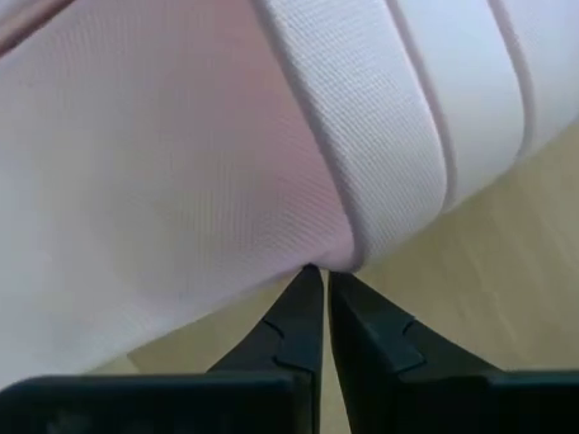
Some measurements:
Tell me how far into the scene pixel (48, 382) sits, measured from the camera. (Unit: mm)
36 mm from the camera.

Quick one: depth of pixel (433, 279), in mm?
Maybe 142 mm.

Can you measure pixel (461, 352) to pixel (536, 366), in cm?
Roughly 11 cm in a straight line.

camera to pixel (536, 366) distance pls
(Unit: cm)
15 cm from the camera.

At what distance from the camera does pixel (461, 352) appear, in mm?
I'd say 63 mm.

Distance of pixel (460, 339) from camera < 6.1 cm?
no

